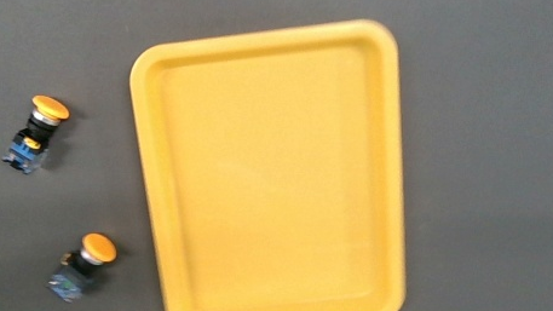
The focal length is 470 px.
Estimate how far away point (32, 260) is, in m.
0.548
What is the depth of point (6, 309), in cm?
56.4
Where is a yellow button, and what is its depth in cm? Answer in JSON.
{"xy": [96, 243], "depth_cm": 51.6}
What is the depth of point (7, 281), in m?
0.555
